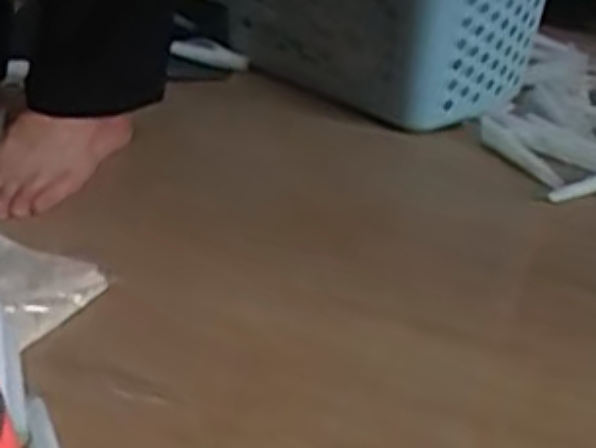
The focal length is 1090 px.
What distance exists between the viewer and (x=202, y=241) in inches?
41.90

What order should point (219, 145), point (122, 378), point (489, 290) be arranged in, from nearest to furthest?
point (122, 378), point (489, 290), point (219, 145)

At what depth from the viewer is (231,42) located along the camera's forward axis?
148.0cm

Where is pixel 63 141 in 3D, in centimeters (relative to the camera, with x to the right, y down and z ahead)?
(-23.9, -8.4, 110.6)

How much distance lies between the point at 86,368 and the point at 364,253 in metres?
0.361

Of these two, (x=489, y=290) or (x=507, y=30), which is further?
(x=507, y=30)

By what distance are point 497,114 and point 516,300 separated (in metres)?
0.414

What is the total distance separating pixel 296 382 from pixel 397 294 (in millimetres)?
171

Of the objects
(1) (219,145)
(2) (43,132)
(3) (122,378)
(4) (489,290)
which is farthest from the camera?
(1) (219,145)

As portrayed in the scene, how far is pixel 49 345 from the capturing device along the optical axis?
2.735ft

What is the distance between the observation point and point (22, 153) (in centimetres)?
106.8

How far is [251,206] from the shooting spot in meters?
1.155

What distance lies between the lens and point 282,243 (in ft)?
3.539

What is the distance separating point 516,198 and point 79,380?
582 mm

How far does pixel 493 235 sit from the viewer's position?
3.671 ft

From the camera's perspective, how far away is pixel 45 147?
108.2cm

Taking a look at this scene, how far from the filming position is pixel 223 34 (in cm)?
146.9

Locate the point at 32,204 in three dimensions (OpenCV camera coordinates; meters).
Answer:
(-0.253, -0.019, 1.034)

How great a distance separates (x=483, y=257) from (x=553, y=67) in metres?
0.459

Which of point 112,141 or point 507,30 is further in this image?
point 507,30

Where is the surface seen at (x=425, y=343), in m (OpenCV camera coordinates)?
(0.104, 0.097, 0.894)

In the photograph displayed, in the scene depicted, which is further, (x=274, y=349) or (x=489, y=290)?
(x=489, y=290)

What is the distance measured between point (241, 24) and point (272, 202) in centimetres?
37.3
